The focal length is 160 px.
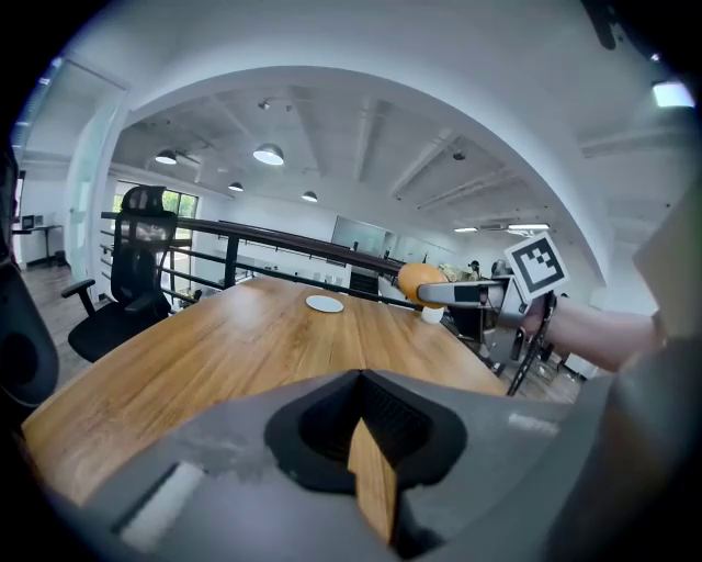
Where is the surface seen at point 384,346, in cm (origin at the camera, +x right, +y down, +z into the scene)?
(10.2, 20.0, 50.7)

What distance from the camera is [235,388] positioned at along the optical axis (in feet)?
0.758

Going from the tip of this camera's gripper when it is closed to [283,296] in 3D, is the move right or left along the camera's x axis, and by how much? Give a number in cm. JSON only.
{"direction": "left", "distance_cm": 29.9}

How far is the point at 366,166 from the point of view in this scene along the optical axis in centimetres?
460.9

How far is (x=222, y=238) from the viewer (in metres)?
6.154

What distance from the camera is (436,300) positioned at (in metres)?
0.202

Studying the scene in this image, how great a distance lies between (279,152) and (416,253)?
6090 millimetres

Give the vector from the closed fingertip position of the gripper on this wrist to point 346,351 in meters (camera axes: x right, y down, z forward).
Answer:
(-0.026, 0.133, 0.325)

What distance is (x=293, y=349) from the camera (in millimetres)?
384

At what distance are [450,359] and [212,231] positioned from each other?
1459 mm

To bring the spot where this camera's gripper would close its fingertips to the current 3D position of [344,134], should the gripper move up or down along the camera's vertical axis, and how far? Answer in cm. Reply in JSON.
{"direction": "up", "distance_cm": 370.3}

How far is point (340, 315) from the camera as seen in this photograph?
64.3 cm

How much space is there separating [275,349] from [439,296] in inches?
14.57

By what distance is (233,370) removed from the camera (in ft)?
0.868

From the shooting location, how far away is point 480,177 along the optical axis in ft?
9.381

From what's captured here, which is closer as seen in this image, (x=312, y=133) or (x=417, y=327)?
(x=417, y=327)

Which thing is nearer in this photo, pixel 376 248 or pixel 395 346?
pixel 395 346

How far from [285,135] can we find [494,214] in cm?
654.4

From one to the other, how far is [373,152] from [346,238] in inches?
139.88

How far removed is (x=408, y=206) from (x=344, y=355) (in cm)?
714.6

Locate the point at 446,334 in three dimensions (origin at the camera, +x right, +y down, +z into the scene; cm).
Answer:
(44.6, 23.8, 70.4)

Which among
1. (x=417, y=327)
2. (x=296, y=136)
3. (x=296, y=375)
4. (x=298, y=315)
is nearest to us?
(x=296, y=375)

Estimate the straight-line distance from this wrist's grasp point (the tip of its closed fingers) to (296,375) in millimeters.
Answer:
274

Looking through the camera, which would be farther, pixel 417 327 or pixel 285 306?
pixel 417 327

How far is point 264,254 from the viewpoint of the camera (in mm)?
6257

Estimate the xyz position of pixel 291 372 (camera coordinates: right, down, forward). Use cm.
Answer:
(-13.0, 18.8, 31.4)

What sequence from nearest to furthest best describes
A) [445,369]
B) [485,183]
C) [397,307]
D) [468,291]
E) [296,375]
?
[468,291] < [296,375] < [445,369] < [397,307] < [485,183]
